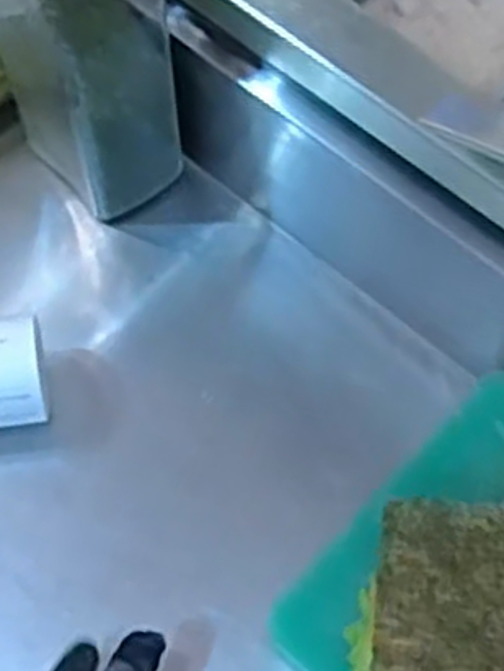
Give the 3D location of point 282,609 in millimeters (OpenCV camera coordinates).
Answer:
(15, 138, 515)

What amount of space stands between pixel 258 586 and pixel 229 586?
0.02 m

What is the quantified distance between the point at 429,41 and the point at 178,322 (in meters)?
0.22

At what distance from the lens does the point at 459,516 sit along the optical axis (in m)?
0.48

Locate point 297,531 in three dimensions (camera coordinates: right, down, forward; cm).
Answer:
(2.5, 10.6, 55.6)

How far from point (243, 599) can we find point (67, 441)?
0.13 meters

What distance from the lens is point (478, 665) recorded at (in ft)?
1.45

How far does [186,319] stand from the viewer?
2.061 feet

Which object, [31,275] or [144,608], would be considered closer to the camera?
[144,608]

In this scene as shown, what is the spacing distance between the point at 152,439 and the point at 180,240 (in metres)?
0.14

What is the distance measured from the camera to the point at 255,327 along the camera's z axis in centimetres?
62.8

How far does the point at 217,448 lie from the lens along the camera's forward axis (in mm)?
582

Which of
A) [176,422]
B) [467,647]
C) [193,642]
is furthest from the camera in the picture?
[176,422]

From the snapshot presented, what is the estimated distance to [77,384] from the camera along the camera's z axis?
0.60 m

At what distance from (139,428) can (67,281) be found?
0.362 ft

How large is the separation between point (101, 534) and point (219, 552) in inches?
2.52

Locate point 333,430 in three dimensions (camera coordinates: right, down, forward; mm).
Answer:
(46, 54, 588)

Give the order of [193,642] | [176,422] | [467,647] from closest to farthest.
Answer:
[467,647] → [193,642] → [176,422]

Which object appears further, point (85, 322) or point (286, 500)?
point (85, 322)

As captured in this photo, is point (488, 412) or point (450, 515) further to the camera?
point (488, 412)

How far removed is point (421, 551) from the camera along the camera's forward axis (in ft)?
1.56

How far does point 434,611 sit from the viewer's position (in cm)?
45.7

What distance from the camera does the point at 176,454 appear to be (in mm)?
580
